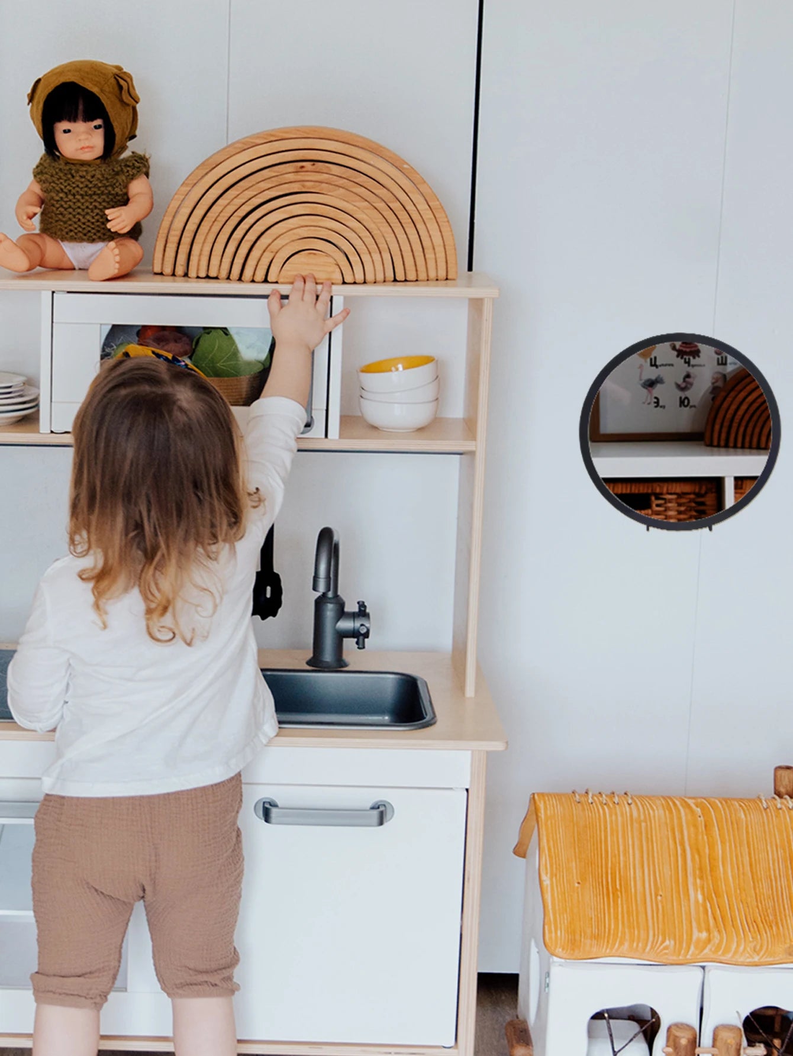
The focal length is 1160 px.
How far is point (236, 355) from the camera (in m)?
1.980
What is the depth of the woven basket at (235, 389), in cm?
199.4
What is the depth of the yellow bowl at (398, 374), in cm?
205.7
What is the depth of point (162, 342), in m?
1.968
